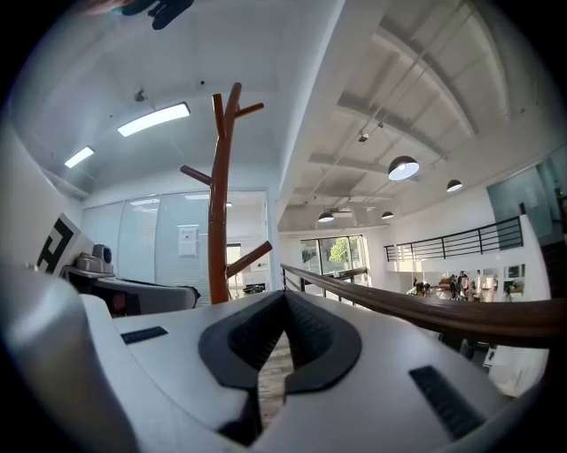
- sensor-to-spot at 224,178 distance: 0.24 metres
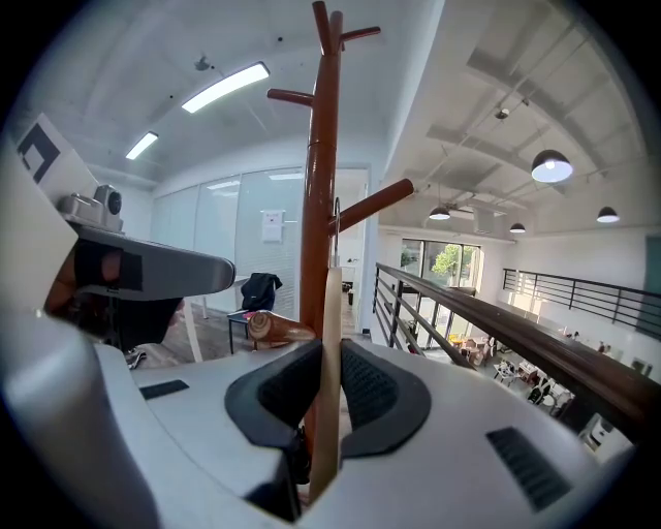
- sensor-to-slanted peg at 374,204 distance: 0.14 metres
